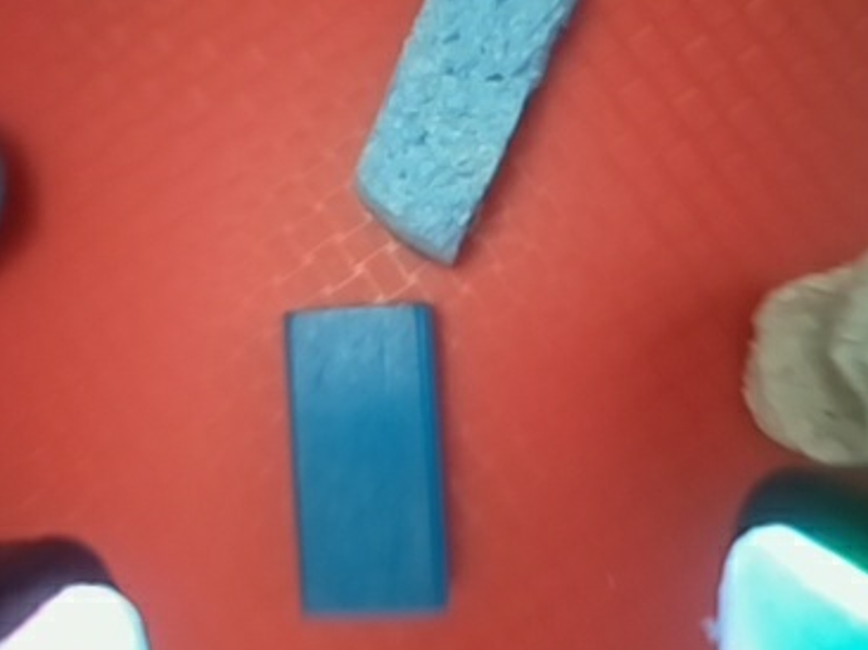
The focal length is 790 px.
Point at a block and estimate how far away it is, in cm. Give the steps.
Location: (368, 459)
Endpoints: (359, 306), (376, 612)
Size in the image = √((376 − 359)² + (612 − 306)²) = 306 px
Actual size ≈ 6.3 cm
Depth = focal length × actual size / size in the image = 790 × 6.3 / 306 = 16.3 cm
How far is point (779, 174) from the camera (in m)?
0.166
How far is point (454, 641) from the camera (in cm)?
17.0
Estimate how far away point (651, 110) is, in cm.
16.9
